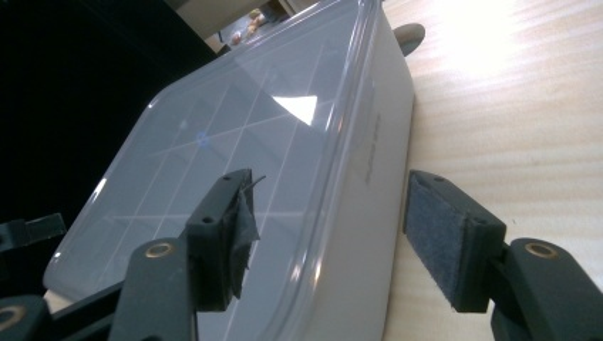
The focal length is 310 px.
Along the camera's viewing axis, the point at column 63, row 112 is 114 centimetres out.
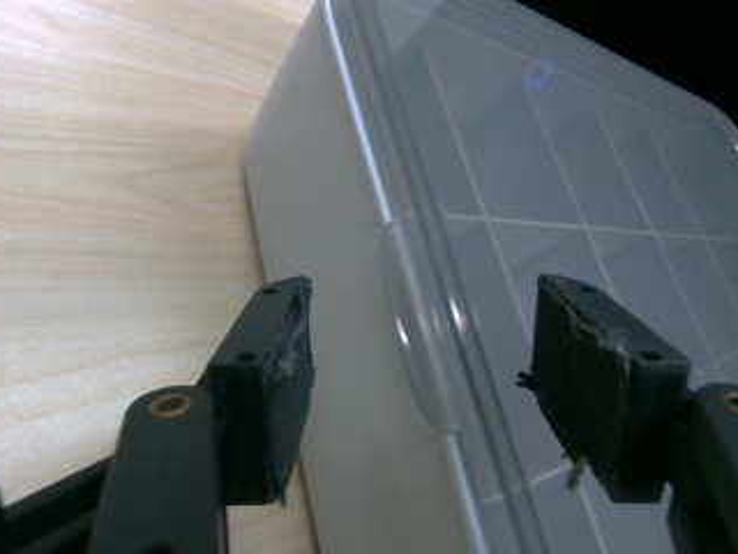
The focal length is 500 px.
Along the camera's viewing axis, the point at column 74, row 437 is 13 centimetres out.
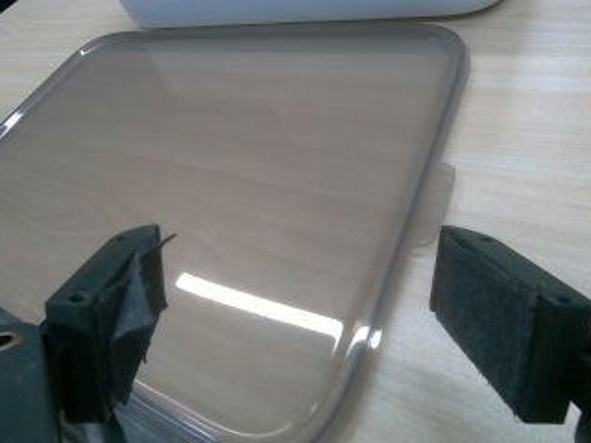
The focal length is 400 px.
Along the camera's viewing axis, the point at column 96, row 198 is 23 centimetres out.
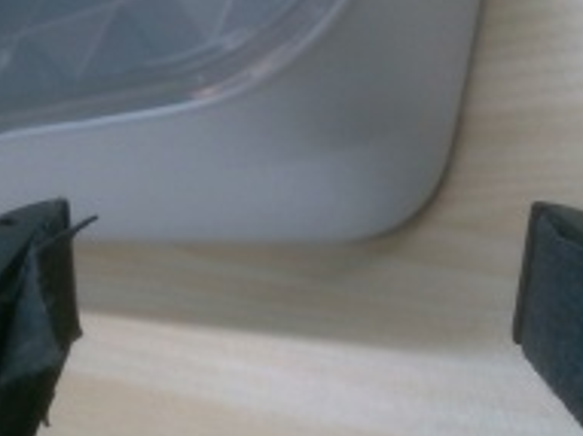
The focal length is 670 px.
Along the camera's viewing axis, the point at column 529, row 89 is 21 centimetres out.
